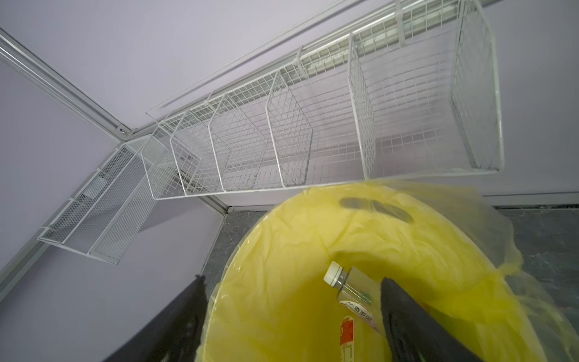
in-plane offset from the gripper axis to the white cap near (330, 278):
right: 2in, down: 6in
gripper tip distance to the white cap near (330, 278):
7in
